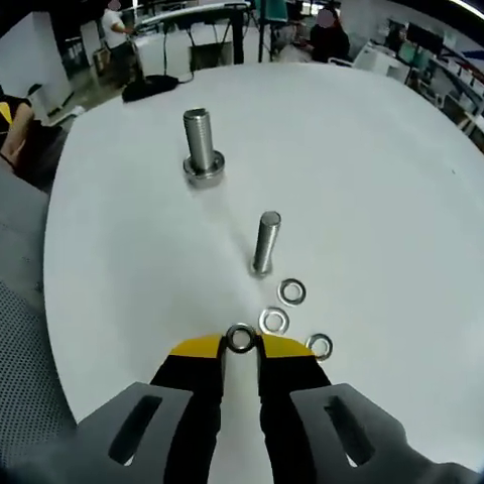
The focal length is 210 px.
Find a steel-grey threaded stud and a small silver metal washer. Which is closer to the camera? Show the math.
Steel-grey threaded stud: at (205, 163), depth ≈ 16.4 cm
Small silver metal washer: at (290, 282), depth ≈ 13.9 cm
Compare the depths: 13.9 < 16.4
Closer: small silver metal washer
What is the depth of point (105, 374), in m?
0.109
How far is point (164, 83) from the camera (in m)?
0.299
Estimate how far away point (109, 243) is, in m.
0.159
